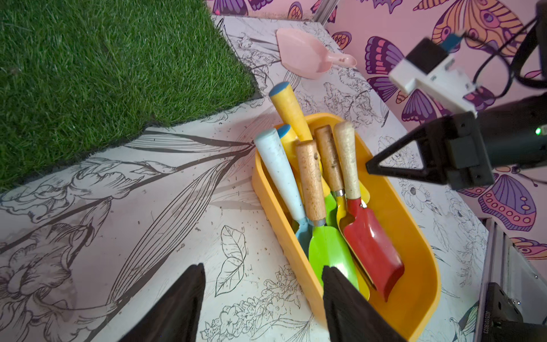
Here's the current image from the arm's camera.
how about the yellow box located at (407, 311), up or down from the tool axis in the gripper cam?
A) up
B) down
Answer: B
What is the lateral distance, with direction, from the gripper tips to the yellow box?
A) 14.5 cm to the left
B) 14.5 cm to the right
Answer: B
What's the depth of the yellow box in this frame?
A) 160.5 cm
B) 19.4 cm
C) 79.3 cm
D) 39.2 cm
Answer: B
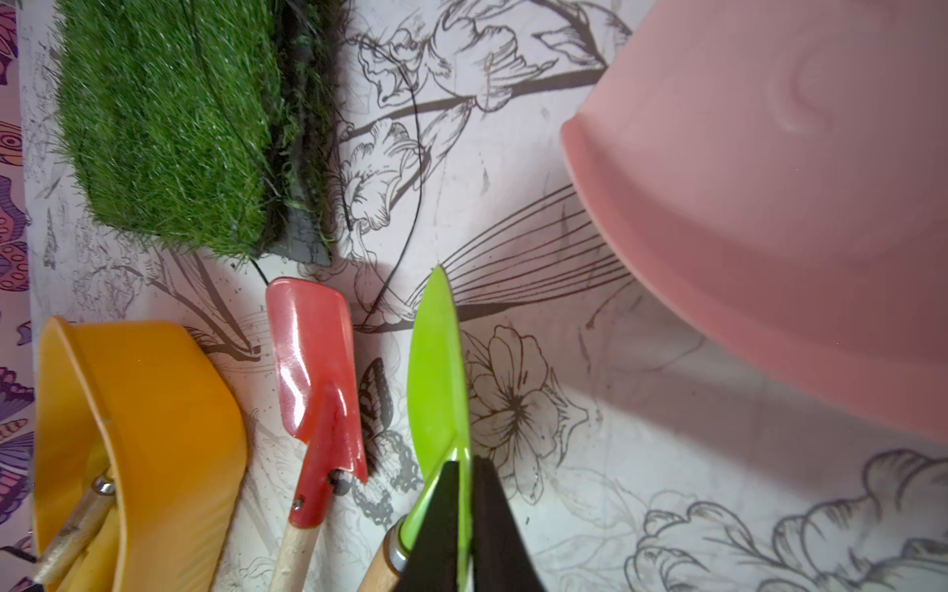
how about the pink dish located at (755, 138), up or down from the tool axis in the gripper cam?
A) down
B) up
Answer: B
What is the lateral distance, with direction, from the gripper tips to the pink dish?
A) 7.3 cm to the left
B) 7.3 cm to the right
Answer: B
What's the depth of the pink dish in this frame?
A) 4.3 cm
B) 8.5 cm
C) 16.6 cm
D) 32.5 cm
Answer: B
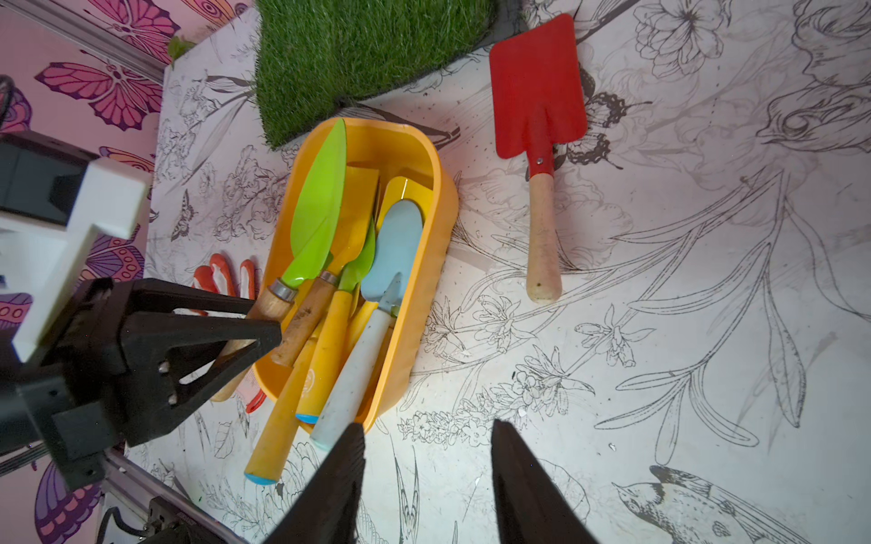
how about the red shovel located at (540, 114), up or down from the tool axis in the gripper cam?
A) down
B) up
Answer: B
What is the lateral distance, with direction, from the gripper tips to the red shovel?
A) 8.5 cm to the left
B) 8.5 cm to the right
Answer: B
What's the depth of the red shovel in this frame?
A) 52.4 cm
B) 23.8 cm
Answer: B
